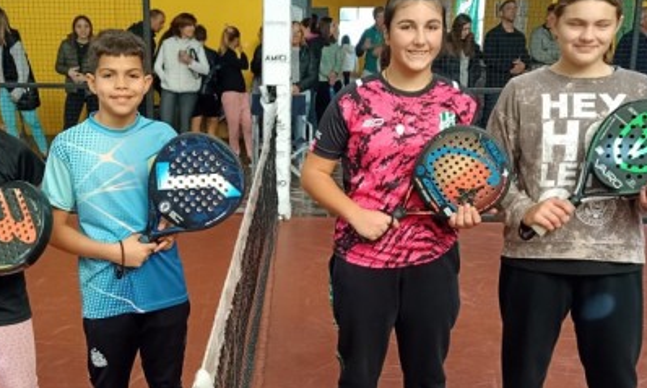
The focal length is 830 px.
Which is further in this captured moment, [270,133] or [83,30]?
[83,30]

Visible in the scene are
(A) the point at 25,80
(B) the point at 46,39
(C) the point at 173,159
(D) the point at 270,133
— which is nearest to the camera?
(C) the point at 173,159

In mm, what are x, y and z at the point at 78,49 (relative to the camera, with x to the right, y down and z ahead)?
(-2674, -1579, 9047)

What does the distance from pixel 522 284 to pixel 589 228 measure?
0.27 m

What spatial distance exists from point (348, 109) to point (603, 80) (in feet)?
2.47

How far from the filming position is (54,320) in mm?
4586

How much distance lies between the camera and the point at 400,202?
8.41 ft

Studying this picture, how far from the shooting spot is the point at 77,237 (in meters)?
2.36

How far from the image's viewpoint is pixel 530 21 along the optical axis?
43.7 feet

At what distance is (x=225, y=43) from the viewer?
9.69 meters

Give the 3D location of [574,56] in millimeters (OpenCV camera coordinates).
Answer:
(721, -396, 2461)

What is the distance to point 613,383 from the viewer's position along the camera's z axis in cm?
265

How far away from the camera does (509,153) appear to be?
260cm

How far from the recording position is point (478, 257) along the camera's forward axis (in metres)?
6.07

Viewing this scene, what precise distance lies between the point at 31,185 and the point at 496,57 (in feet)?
23.9

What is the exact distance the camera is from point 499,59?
8.94 metres

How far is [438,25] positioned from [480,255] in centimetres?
383

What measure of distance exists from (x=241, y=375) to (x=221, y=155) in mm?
1210

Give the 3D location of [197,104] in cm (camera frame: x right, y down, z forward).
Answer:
(-146, -103, 959)

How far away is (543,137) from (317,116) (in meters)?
8.78

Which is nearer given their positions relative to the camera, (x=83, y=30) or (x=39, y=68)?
(x=83, y=30)

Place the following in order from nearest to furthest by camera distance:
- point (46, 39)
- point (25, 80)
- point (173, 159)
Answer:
1. point (173, 159)
2. point (25, 80)
3. point (46, 39)

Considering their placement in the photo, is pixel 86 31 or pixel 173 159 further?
pixel 86 31
